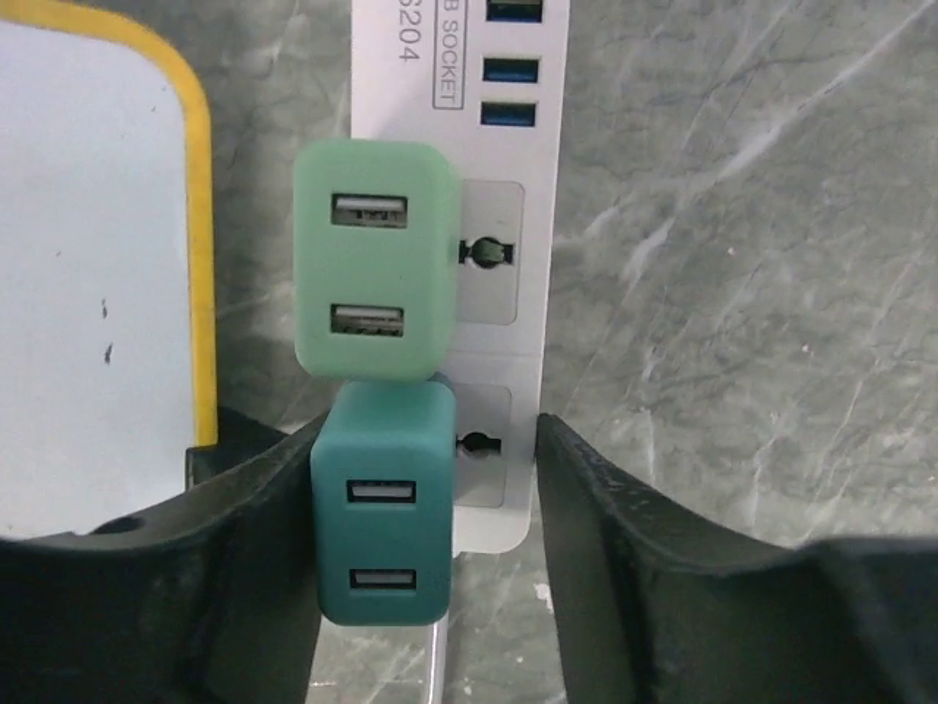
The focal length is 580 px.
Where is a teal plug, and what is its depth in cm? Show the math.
Position in the image: (383, 458)
Edge pixels: (314, 503), (453, 503)
Apparent size = 453 - 314 = 139 px
Actual size ≈ 2.6 cm
Distance = focal length * actual size / apparent size = 580 * 2.6 / 139 = 10.8 cm
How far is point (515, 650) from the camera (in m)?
0.20
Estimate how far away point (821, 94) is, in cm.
15.5
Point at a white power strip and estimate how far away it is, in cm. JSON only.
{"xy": [421, 88], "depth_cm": 13.0}
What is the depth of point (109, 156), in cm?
13.5
